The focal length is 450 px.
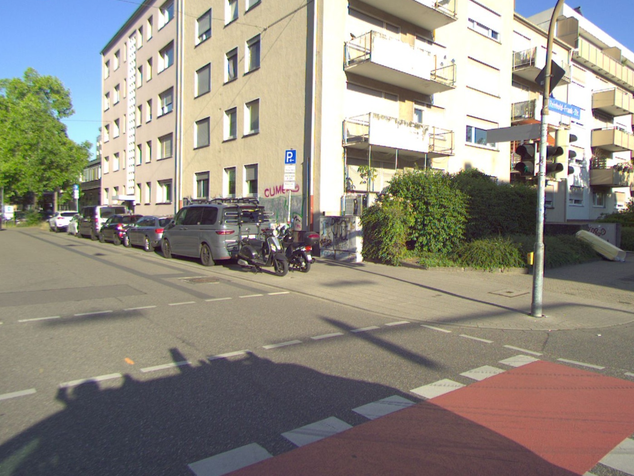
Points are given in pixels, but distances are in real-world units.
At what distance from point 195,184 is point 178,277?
15066 mm

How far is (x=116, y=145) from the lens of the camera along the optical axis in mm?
38373

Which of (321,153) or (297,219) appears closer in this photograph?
(321,153)

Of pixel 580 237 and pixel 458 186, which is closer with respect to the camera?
pixel 458 186

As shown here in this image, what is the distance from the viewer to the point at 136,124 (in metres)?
33.9

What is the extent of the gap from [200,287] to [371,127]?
8.60 m

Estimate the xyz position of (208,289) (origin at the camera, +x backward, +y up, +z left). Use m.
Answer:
(-9.52, -1.02, 2.23)

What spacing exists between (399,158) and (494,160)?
7.24m

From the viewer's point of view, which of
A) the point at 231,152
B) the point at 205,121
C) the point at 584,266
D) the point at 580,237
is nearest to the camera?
the point at 584,266

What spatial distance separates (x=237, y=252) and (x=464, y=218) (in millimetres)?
7186

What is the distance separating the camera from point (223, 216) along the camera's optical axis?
1345 centimetres

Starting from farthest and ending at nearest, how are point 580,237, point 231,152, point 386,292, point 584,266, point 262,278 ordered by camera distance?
point 231,152 > point 580,237 > point 584,266 > point 262,278 > point 386,292

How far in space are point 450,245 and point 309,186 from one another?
5.60 m

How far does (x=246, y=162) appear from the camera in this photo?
20.7 metres

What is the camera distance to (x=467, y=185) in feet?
46.9

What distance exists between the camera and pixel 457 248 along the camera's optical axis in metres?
13.3

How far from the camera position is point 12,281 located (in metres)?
10.3

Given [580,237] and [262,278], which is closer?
[262,278]

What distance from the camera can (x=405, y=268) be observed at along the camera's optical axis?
12303 mm

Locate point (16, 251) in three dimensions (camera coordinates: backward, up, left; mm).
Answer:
(-18113, -482, 11510)

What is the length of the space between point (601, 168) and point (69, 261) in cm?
3309

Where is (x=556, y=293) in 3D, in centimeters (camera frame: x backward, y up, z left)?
(-919, -112, -500)

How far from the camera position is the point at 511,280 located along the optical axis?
35.3 feet
